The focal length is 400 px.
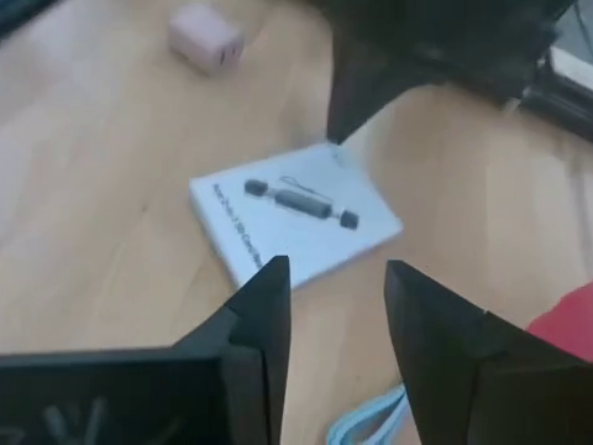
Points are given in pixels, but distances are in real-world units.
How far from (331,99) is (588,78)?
442mm

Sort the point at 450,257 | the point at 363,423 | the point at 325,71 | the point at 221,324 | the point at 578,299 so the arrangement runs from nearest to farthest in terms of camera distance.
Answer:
the point at 221,324
the point at 363,423
the point at 578,299
the point at 450,257
the point at 325,71

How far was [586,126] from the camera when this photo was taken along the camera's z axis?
430 millimetres

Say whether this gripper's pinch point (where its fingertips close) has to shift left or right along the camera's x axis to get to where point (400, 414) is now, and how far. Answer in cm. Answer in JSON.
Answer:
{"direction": "right", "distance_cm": 4.0}

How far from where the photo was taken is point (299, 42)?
1.242 feet

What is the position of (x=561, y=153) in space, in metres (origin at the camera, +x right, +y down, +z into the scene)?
(0.278, -0.072, 0.409)

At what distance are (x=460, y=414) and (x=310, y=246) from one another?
0.577 ft

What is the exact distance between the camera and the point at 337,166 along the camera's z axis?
285mm

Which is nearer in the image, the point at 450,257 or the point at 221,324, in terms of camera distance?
the point at 221,324

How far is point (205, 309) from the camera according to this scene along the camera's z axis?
21.9 cm

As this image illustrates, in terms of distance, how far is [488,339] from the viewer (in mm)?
67

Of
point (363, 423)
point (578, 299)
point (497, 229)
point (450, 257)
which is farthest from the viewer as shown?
point (497, 229)

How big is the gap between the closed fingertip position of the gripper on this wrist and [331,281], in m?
0.14

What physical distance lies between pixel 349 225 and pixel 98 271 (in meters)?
0.15

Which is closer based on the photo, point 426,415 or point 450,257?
point 426,415

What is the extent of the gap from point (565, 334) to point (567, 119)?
30.7 cm

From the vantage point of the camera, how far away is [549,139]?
418mm

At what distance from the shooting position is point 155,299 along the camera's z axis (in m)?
0.21

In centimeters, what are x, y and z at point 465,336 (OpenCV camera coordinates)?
(2.9, 2.0, 6.8)

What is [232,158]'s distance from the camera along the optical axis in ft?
0.92

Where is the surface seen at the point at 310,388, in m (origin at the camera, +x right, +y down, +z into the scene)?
(0.008, 0.088, 0.212)

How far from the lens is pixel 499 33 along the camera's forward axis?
0.18m

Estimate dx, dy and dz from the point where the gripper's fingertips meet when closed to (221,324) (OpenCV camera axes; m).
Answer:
(-0.026, -0.001, -0.041)

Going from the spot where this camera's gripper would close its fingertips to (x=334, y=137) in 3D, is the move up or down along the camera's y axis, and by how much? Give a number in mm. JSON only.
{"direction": "up", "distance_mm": 76}

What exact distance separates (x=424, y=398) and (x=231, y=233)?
0.17 m

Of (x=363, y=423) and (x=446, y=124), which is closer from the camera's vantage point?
(x=363, y=423)

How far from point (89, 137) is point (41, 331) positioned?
124mm
